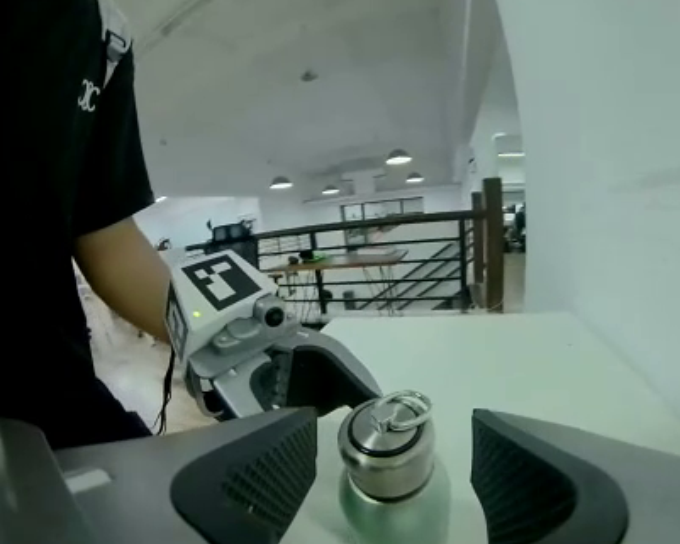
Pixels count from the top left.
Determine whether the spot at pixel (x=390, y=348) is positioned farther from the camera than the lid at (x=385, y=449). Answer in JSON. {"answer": true}
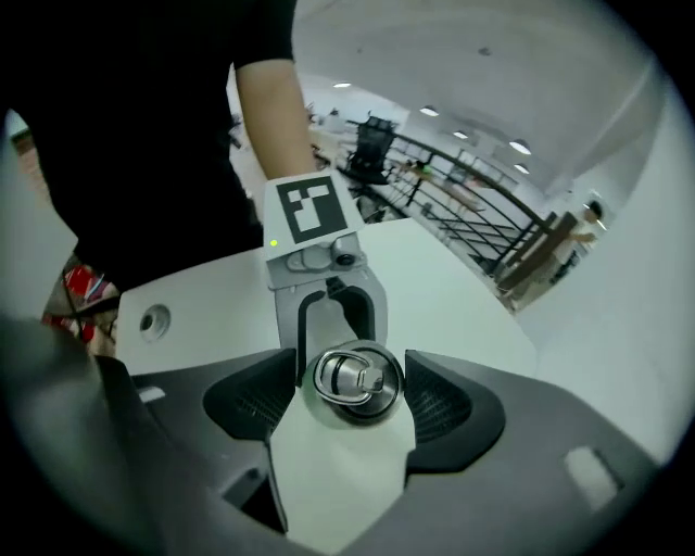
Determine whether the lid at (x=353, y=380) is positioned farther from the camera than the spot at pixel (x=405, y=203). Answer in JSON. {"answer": false}
